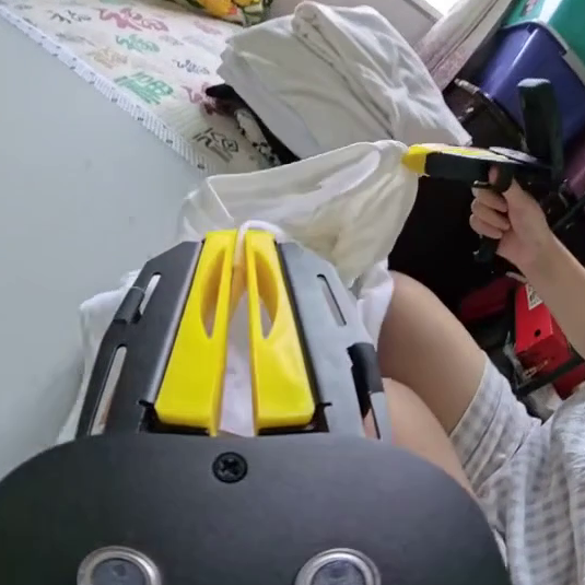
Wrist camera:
Prompt: Can you tell how far the spot at pixel <72, 288> is from the camera? Report lengths in centimetres. No need to be exact. Return JSON.
Response: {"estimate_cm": 23}

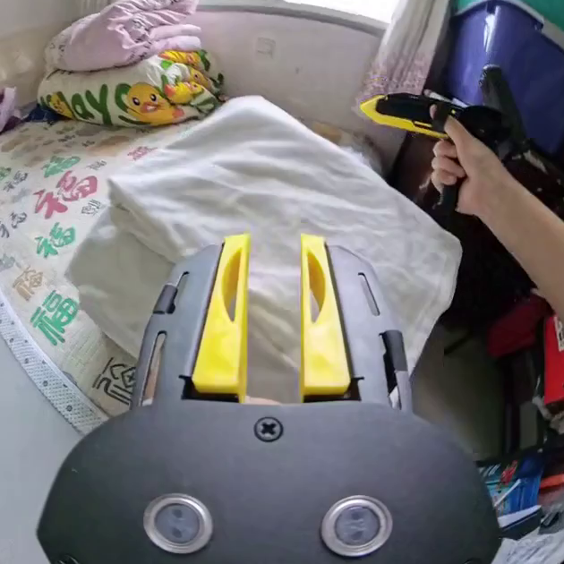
Prompt: Can you tell how far the spot at pixel <78, 72> is from the camera? Report lengths in centimetres. No need to be exact. Return JSON.
Response: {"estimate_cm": 64}

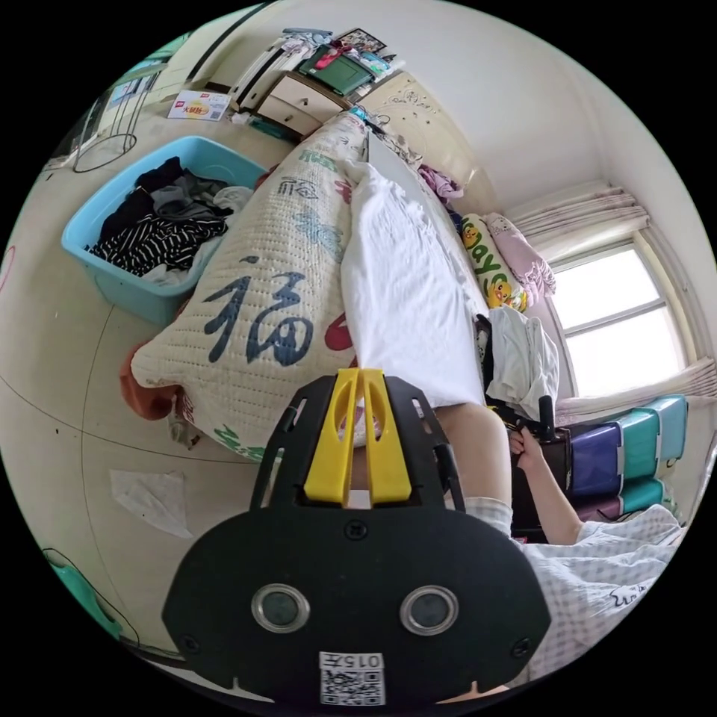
Prompt: Can you tell how far the spot at pixel <394, 440> is from the camera? Report lengths in centimetres. No need to be exact. Return JSON.
Response: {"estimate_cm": 8}

